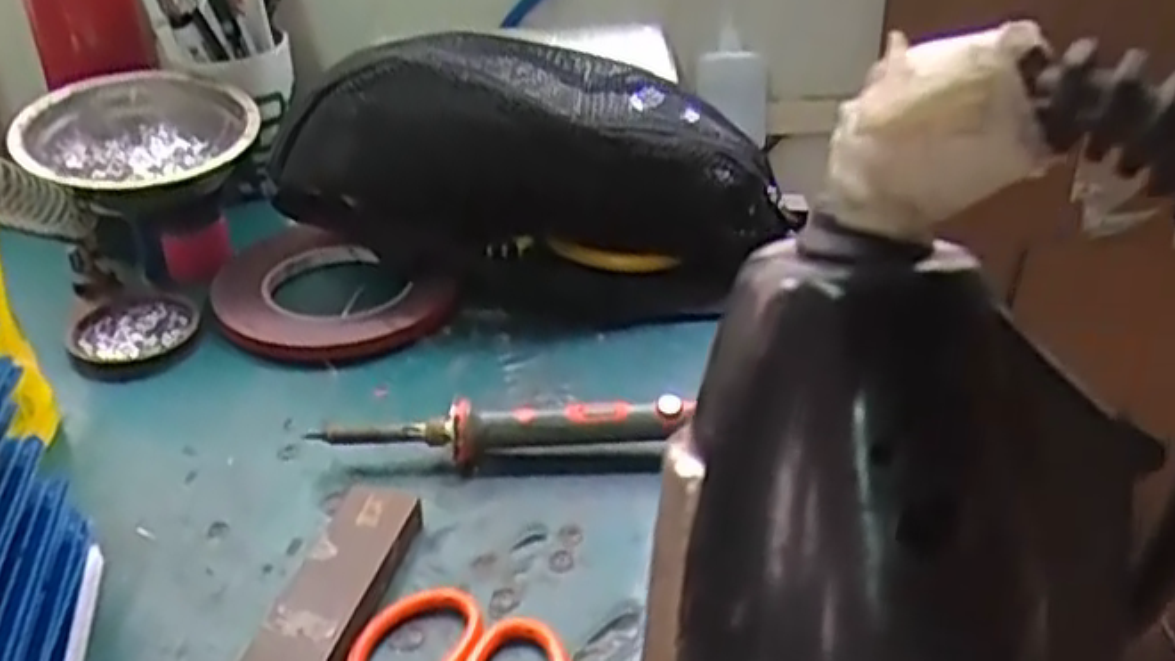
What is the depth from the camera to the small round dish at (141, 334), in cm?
56.7
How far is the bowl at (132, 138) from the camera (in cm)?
61.5
